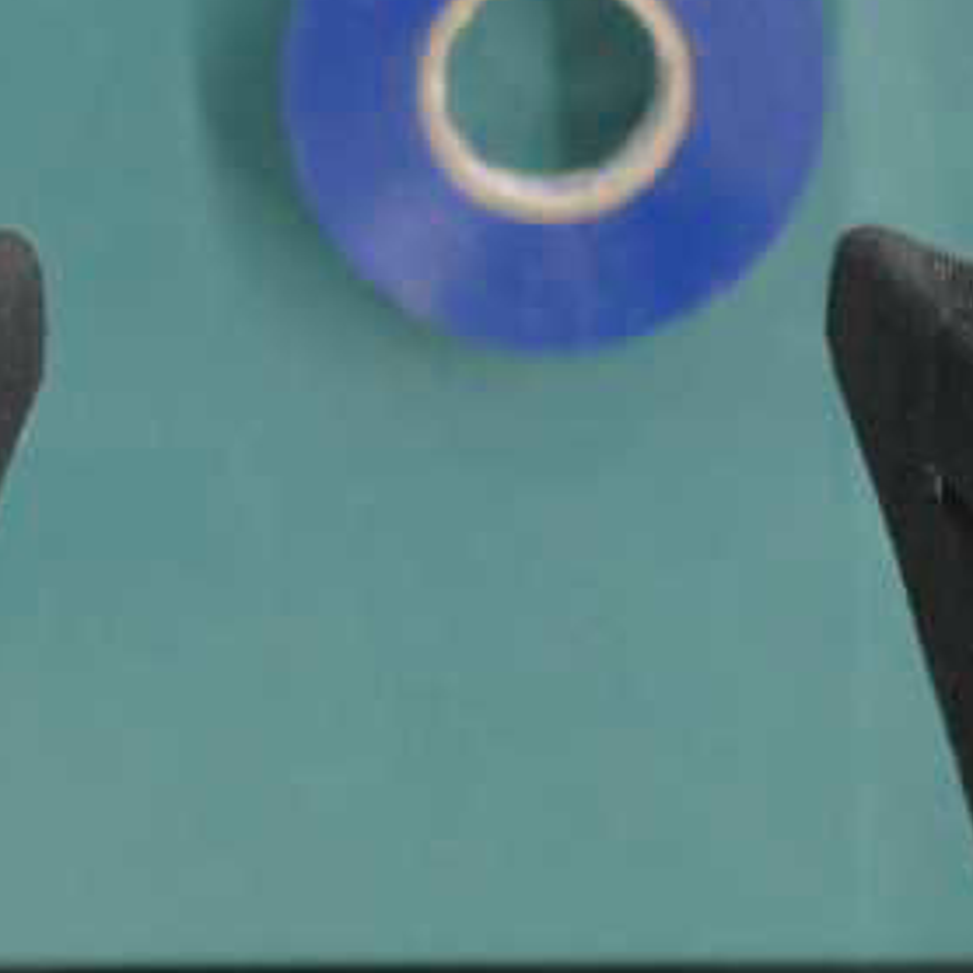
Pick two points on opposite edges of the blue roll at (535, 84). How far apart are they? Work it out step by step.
Actual size ≈ 7.5 cm
Edges: (285, 84), (824, 84)
Size in the image = 824 − 285 = 539 px
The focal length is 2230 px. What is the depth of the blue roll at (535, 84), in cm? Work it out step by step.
Depth = focal length × actual size ÷ size in the image = 2230 × 7.5 ÷ 539 = 31.0 cm
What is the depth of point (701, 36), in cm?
30.8
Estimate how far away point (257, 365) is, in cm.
33.4
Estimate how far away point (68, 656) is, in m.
0.342
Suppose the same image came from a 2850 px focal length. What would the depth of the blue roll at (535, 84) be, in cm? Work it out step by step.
Depth = focal length × actual size ÷ size in the image = 2850 × 7.5 ÷ 539 = 39.7 cm
